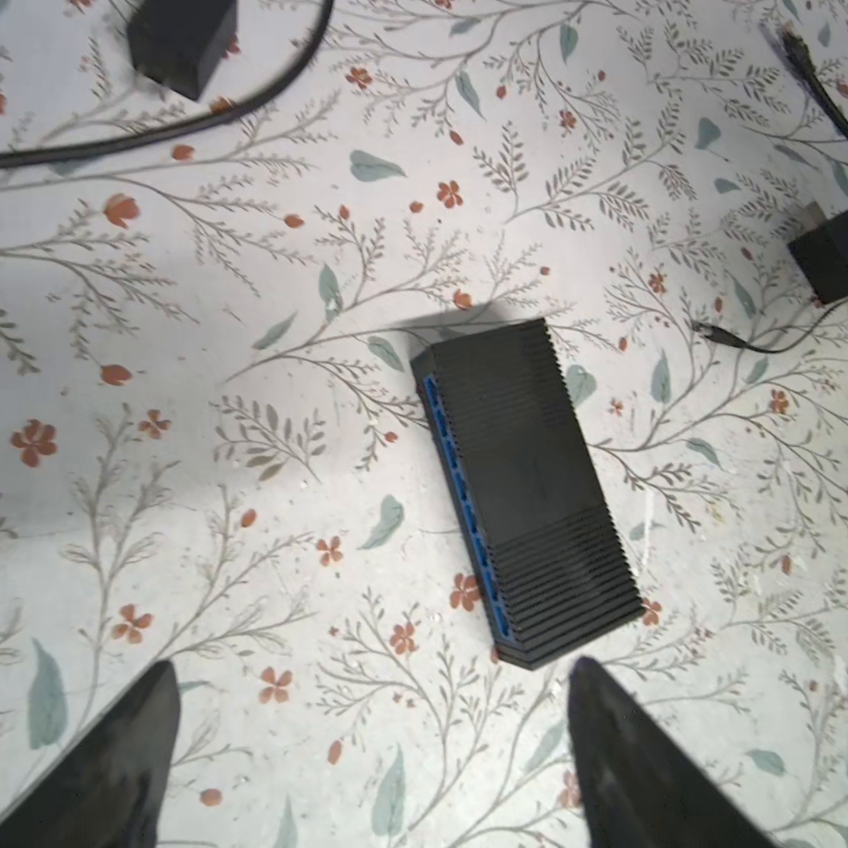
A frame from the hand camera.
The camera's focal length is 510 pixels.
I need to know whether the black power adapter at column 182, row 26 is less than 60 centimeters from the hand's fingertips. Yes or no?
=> yes
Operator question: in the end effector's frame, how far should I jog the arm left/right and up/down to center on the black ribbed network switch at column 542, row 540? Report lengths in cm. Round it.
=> 8 centimeters right, 7 centimeters down
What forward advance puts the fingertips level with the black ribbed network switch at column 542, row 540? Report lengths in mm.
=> 119 millimeters
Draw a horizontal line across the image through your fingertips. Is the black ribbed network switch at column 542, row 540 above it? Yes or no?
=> yes
